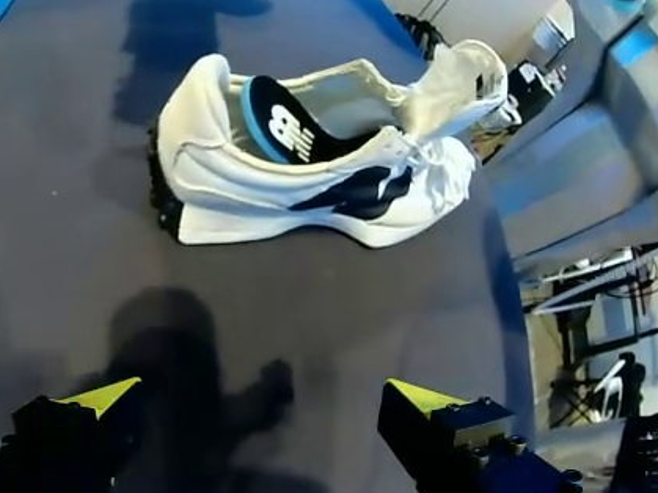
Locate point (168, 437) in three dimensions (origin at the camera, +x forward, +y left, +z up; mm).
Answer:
(169, 98, -124)

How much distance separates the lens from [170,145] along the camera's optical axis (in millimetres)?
153

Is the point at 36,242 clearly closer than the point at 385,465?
Yes

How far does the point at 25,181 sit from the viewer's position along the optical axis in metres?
0.171

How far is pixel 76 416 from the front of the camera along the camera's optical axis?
5.3 cm

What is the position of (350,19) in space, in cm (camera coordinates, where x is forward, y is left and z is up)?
(43.8, -5.2, 35.6)

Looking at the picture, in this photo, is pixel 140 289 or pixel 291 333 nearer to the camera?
pixel 140 289

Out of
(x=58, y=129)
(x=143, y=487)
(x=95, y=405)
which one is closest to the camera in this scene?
(x=95, y=405)

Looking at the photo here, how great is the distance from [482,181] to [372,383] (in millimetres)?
315

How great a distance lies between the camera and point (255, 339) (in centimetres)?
21.8

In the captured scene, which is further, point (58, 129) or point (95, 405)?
point (58, 129)

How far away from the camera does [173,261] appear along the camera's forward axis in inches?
8.25

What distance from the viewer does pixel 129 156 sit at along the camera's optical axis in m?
0.218

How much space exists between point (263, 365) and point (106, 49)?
13.31 inches

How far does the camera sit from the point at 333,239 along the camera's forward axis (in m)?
0.274

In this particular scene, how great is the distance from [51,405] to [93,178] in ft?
0.671

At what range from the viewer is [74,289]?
17.1 cm

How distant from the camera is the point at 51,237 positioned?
172 millimetres

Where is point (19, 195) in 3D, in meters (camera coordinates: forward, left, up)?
(0.166, 0.227, 0.043)

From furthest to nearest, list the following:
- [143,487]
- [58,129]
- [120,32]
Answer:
1. [120,32]
2. [58,129]
3. [143,487]

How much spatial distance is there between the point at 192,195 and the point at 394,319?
190 millimetres

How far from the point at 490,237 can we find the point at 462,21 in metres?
2.531

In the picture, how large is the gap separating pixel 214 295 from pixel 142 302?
50 millimetres
